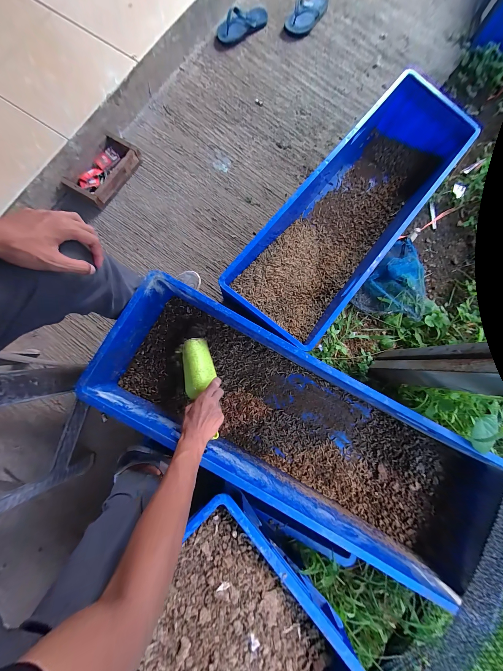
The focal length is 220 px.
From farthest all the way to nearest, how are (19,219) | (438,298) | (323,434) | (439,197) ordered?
(439,197), (438,298), (323,434), (19,219)

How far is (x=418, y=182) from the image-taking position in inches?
35.15

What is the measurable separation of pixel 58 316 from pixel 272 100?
4.101ft

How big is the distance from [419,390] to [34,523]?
1357 mm

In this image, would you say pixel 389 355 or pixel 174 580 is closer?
pixel 174 580

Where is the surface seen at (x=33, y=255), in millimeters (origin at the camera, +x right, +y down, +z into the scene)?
(-285, -105, 288)

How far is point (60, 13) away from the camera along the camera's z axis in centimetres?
85.1

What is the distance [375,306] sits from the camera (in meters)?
0.820

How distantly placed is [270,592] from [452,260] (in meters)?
1.242

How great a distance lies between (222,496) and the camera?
1.592 ft

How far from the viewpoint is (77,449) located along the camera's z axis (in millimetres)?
701

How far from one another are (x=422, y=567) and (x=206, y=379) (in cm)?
69.2

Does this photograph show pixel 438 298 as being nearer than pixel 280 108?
Yes

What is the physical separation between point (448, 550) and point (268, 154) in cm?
143.6

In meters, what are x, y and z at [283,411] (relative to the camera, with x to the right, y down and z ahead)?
(0.097, 0.229, 0.667)

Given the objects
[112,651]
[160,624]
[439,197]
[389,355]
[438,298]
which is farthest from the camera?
[439,197]

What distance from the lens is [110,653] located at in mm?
201

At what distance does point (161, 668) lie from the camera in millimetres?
415

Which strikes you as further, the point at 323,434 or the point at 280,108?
the point at 280,108

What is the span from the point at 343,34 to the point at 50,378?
1869mm

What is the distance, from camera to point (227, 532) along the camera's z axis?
0.494 m

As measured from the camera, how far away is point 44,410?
76.9cm

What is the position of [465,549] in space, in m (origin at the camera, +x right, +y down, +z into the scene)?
(0.538, 0.538, 0.554)
